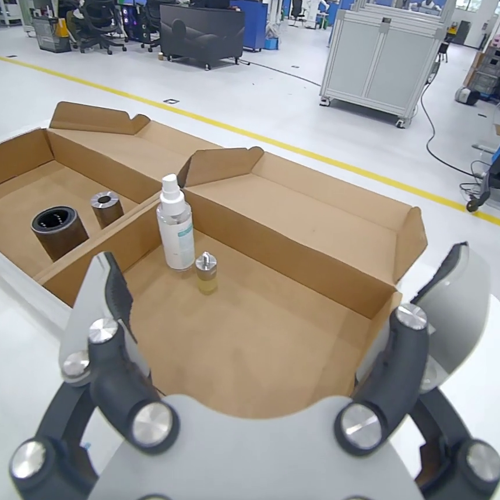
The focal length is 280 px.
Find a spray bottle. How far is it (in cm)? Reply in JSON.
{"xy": [173, 229], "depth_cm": 33.6}
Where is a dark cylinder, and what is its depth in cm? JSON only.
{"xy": [56, 232], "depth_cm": 31.9}
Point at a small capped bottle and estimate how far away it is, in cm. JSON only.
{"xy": [207, 276], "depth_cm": 34.3}
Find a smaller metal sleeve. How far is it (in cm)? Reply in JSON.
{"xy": [106, 207], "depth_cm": 38.8}
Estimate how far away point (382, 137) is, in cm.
240.2
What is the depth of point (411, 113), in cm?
255.7
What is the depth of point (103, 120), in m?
0.589
